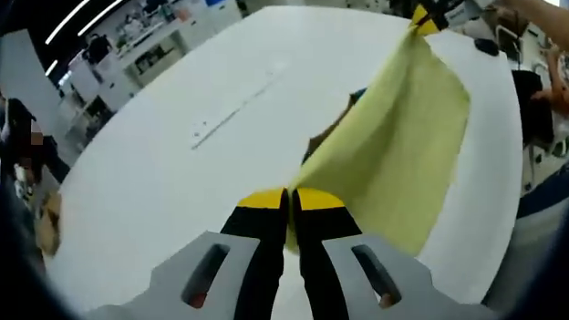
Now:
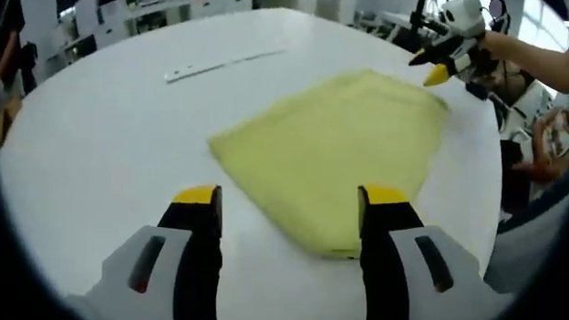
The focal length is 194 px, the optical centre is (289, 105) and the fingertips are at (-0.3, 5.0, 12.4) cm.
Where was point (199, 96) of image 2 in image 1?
[228, 157]
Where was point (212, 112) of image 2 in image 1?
[247, 173]
